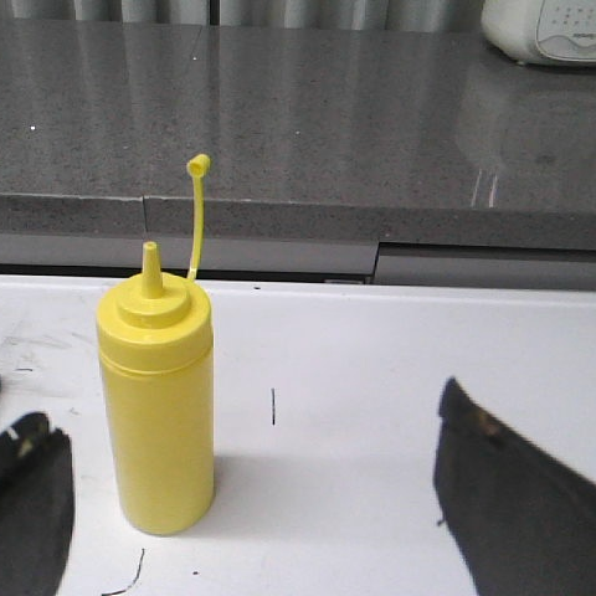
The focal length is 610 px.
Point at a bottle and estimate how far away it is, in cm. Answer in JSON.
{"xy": [154, 317], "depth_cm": 30.2}
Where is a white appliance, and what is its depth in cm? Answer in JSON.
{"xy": [540, 31], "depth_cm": 82.3}
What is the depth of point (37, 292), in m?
0.591
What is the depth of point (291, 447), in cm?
45.1
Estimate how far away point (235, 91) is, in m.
0.783
